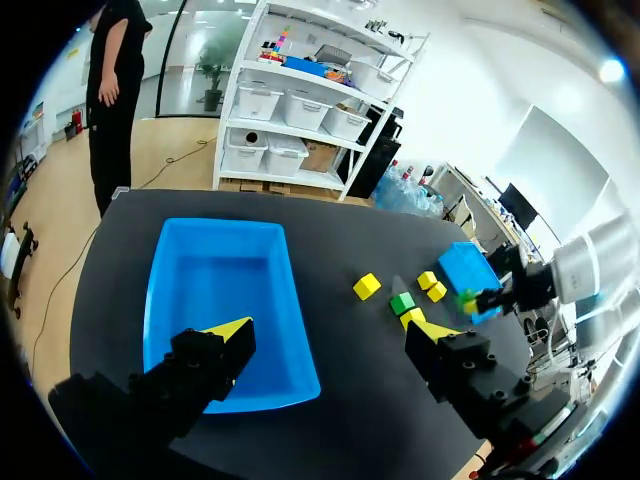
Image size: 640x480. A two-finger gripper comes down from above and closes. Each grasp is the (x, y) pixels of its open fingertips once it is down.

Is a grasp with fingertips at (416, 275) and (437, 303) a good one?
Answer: Yes

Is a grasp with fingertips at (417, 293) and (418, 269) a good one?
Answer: No

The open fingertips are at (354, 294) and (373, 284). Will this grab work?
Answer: Yes

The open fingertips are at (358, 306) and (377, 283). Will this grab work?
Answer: Yes

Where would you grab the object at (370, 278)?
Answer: [[349, 285], [377, 292]]

